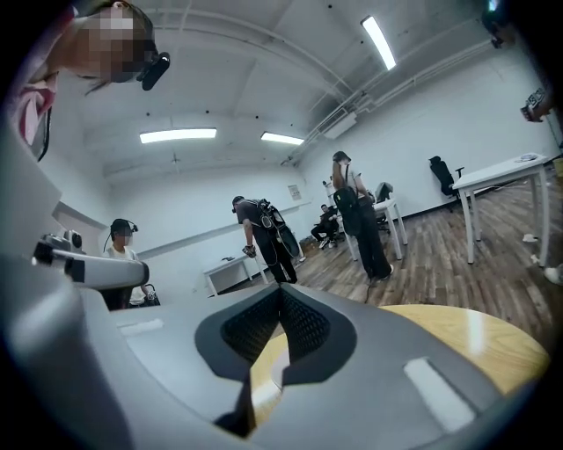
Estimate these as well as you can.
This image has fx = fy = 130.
Prompt: Between the point at (x=331, y=240) and the point at (x=301, y=214), which is nearer the lens?
1: the point at (x=331, y=240)
2: the point at (x=301, y=214)
Response: 1: the point at (x=331, y=240)

Prompt: Depth of the point at (x=203, y=267) from the viewer?
1: 8 feet
2: 5 feet
Response: 1: 8 feet

Prompt: How far does the point at (x=315, y=264) sit from the point at (x=385, y=176)?
1: 6 feet
2: 9 feet
Response: 2: 9 feet

Prompt: Find the distance between the point at (x=288, y=139) and the camera.
1: 19 feet
2: 13 feet
3: 9 feet
Response: 3: 9 feet

Prompt: Tell me how far into the scene the point at (x=315, y=264) sits, measured from the camera.
1: 8 feet
2: 4 feet
Response: 1: 8 feet

